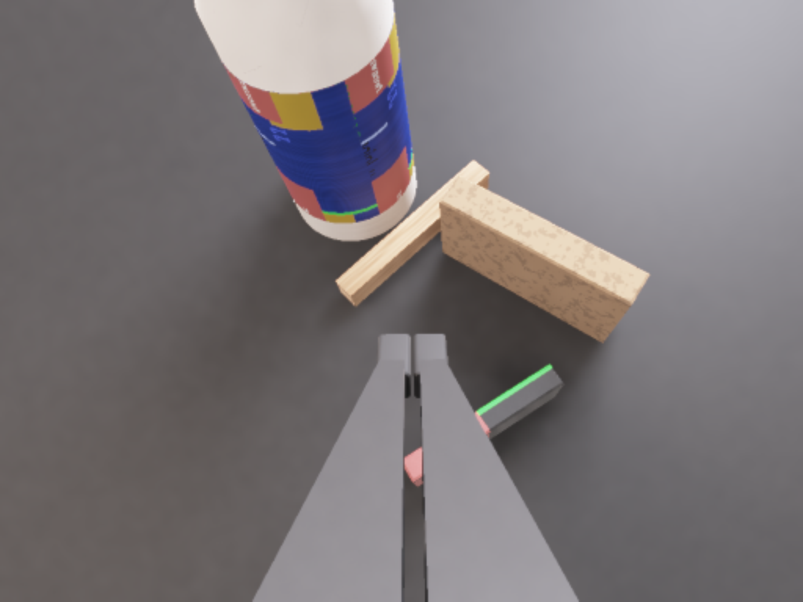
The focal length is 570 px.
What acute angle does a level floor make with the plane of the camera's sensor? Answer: 22°
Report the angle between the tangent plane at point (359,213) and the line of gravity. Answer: 0°
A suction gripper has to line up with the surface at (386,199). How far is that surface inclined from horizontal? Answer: 90°
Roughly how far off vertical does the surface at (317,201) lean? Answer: 0°
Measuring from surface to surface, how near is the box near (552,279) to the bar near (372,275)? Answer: 0.2 inches
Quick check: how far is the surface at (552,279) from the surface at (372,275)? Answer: 2.7 inches
